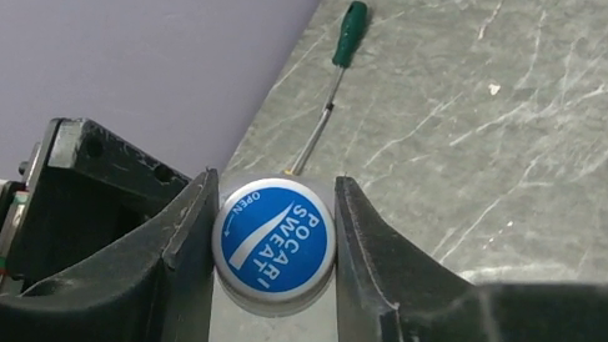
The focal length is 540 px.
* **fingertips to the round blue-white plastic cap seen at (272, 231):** 31 mm
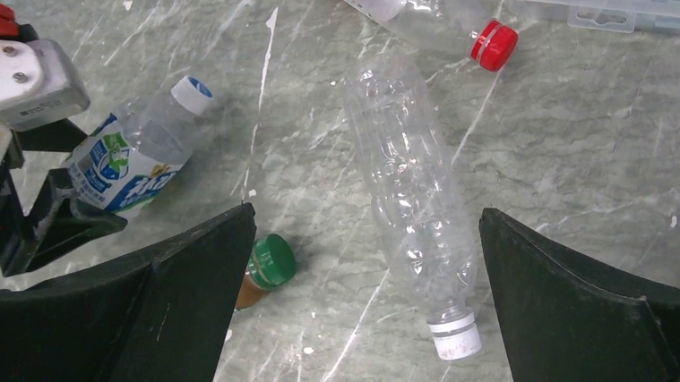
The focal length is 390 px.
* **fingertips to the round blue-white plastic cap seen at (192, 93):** 253 mm
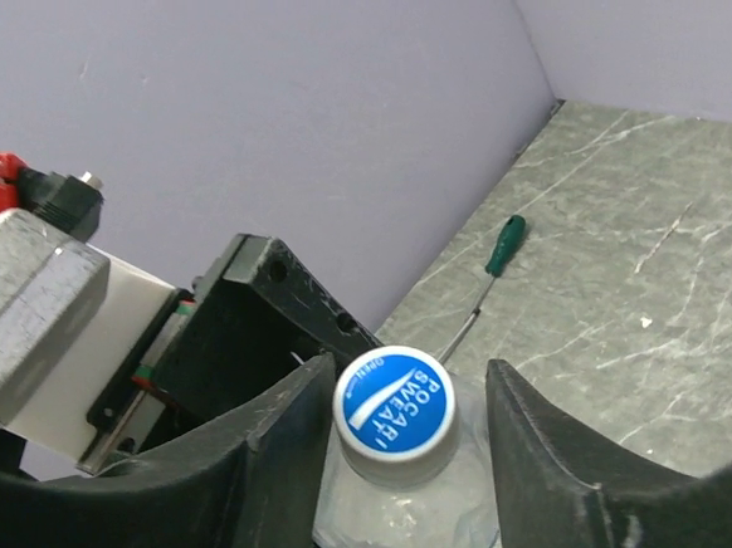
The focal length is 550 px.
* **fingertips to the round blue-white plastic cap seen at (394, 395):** 21 mm
